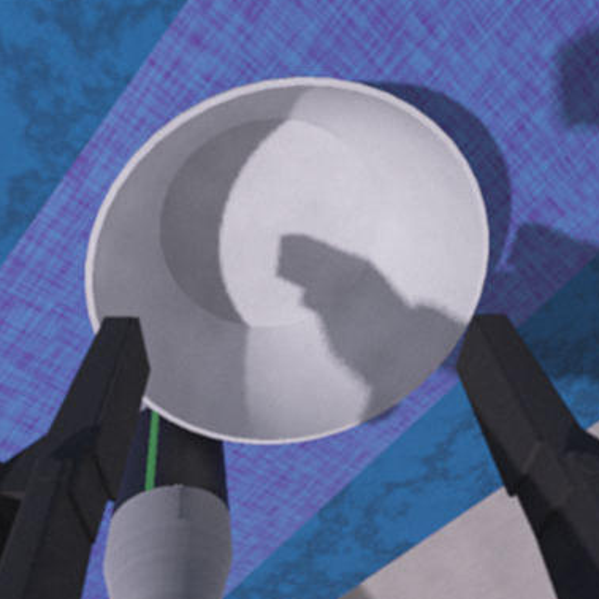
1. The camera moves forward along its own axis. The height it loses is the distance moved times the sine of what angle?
58°
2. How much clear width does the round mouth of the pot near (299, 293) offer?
144 mm
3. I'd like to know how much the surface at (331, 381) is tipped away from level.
74°
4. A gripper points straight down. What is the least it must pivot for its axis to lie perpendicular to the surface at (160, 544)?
71°
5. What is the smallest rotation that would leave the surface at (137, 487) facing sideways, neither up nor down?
0°
